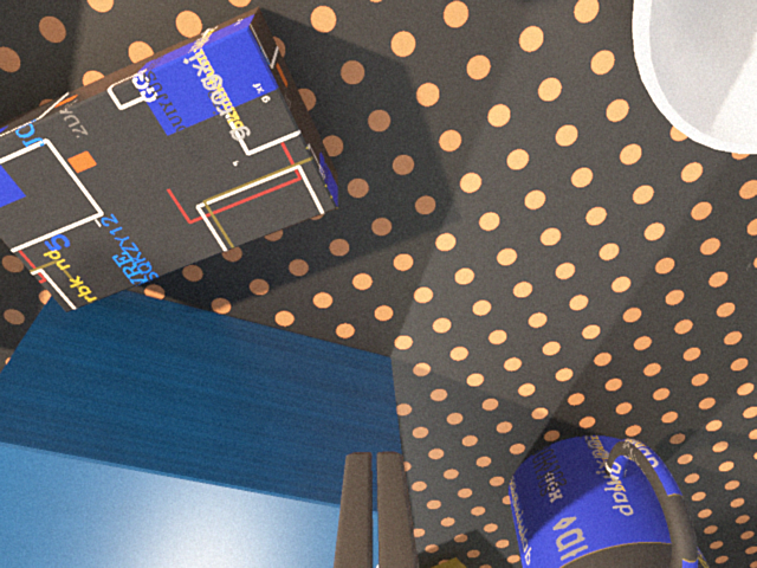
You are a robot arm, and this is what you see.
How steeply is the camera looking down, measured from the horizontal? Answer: around 55°
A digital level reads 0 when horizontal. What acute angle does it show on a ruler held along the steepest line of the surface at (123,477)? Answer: around 0°
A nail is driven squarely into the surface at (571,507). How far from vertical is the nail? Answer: around 86°
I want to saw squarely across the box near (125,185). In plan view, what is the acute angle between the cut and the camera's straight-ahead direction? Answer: around 22°
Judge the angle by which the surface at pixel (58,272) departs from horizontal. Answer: around 0°
